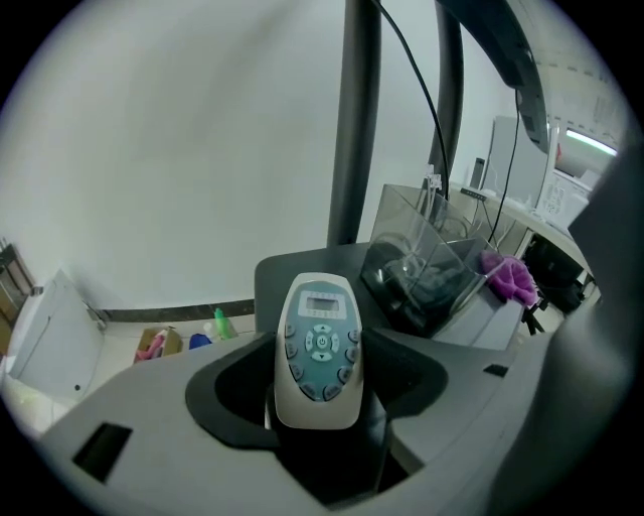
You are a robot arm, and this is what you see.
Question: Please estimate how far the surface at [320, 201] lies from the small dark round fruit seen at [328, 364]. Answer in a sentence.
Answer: I don't see the small dark round fruit anywhere in the frame.

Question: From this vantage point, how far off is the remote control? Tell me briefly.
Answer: 8.0 cm or so.

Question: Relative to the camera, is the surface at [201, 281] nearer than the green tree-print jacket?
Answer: I can't see the green tree-print jacket here.

